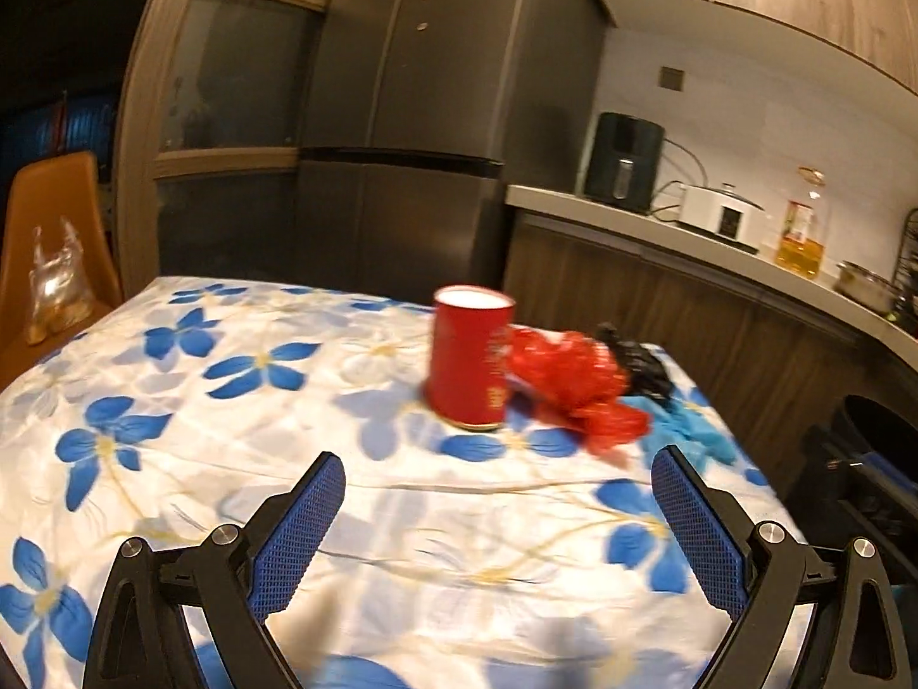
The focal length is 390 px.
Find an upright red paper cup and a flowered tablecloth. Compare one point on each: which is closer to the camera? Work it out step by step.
Upright red paper cup: pixel (470, 363), depth: about 25.1 cm
Flowered tablecloth: pixel (187, 402), depth: about 20.9 cm
Compare the depths: 20.9 < 25.1
Answer: flowered tablecloth
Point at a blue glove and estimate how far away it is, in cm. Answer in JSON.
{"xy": [694, 434], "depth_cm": 29.8}
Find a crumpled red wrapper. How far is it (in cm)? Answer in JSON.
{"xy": [568, 382], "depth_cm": 26.8}
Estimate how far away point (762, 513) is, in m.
0.23
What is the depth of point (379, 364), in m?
0.32
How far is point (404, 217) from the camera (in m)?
0.89
